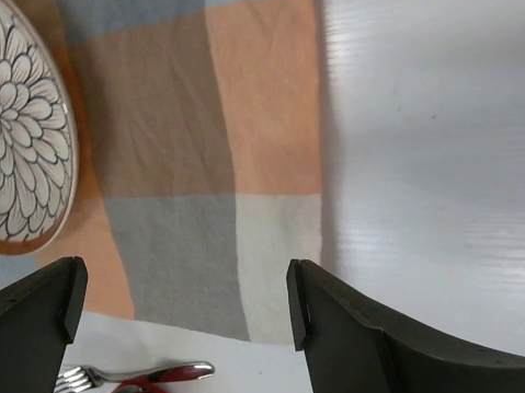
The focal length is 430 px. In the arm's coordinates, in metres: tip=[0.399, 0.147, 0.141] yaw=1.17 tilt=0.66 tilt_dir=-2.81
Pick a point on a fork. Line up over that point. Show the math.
Fork: pixel (78, 380)
Going straight down, the gripper lands at: (282, 181)
Offset right in the image: about -0.200 m
Offset up in the image: about -0.246 m
Image right, in the arm's axes = (cos(yaw), sin(yaw)) = (cos(1.17), sin(1.17)) = (0.390, 0.921)
Image up, in the arm's axes = (-sin(yaw), cos(yaw)) = (-0.921, 0.390)
Move = offset right * image right + offset up * image up = -0.200 * (0.390, 0.921) + (-0.246) * (-0.921, 0.390) = (0.149, -0.280) m
Target = tip + move = (0.399, 0.147) + (0.149, -0.280) = (0.548, -0.133) m
Distance to move = sqrt(0.149^2 + (-0.280)^2) = 0.317 m
Lined up before moving (within 0.02 m)? 0.317 >= 0.02, so no
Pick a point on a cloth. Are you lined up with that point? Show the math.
Cloth: pixel (185, 53)
Going straight down, the gripper lands at: (282, 181)
Offset right in the image: about -0.061 m
Offset up in the image: about 0.065 m
Image right, in the arm's axes = (cos(yaw), sin(yaw)) = (cos(1.17), sin(1.17)) = (0.390, 0.921)
Image up, in the arm's axes = (-sin(yaw), cos(yaw)) = (-0.921, 0.390)
Move = offset right * image right + offset up * image up = -0.061 * (0.390, 0.921) + 0.065 * (-0.921, 0.390) = (-0.084, -0.031) m
Target = tip + move = (0.399, 0.147) + (-0.084, -0.031) = (0.315, 0.116) m
Distance to move = sqrt((-0.084)^2 + (-0.031)^2) = 0.090 m
Lined up (within 0.02 m)? 0.090 >= 0.02, so no
